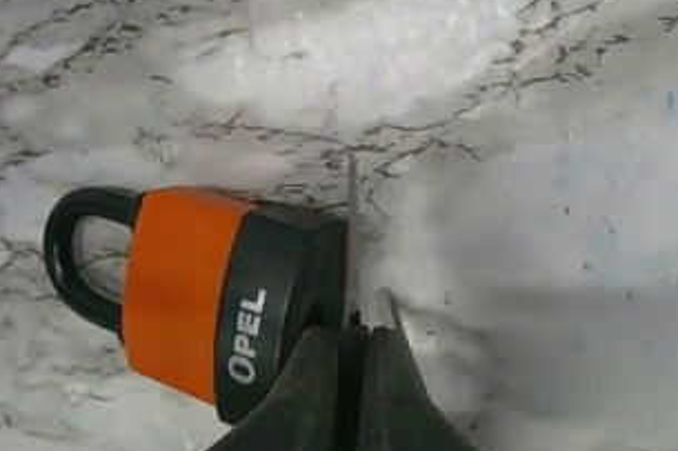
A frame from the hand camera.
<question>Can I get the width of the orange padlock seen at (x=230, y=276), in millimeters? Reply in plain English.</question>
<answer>42 millimeters, roughly.</answer>
